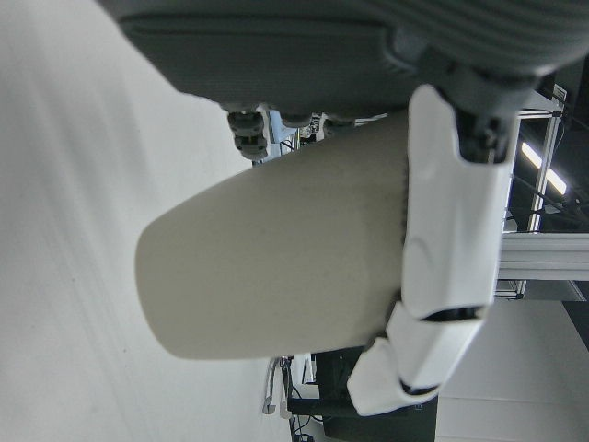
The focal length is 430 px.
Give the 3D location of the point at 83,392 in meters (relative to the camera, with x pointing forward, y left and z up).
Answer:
(0.264, 0.132, -0.108)

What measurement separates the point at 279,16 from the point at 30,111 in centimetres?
20.7

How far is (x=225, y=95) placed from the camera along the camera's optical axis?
3.58 inches

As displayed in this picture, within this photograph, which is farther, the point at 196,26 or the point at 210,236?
the point at 210,236

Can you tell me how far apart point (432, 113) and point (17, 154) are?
0.708ft

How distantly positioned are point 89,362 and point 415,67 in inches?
10.74

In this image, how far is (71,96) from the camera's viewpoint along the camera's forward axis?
25.2 cm

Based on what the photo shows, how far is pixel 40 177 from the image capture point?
0.752 ft

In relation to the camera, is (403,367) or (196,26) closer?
(196,26)

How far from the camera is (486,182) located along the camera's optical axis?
0.245ft

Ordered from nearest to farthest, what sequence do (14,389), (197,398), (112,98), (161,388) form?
(14,389) → (112,98) → (161,388) → (197,398)

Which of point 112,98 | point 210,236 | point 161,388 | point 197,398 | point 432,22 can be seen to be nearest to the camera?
point 432,22

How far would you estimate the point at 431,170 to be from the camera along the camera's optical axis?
0.08 meters

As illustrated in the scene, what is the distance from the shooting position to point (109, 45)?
288mm

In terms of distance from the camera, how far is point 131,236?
315 mm

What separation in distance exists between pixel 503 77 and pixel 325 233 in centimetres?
5.6

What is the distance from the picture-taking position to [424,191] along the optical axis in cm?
8.1

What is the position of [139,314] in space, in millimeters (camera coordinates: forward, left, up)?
(327, 120, -73)

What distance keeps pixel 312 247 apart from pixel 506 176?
5.0 centimetres

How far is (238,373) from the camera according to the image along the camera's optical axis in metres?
0.56

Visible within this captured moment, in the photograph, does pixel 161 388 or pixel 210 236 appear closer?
pixel 210 236

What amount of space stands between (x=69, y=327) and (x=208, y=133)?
26.1cm

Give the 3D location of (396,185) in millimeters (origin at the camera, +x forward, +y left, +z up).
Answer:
(105, -25, 8)
